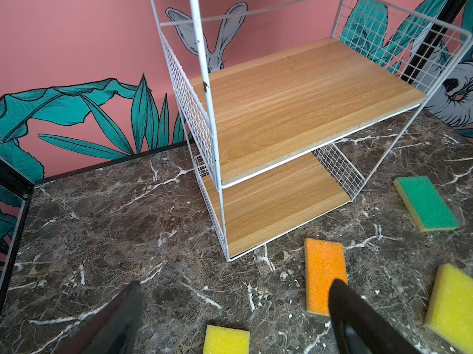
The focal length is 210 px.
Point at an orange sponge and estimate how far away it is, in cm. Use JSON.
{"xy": [324, 253], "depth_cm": 39.5}
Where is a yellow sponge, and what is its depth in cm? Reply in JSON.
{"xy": [226, 341], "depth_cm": 32.4}
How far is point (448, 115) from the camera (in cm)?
66.2
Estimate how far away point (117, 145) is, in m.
0.563
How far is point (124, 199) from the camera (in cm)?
49.7
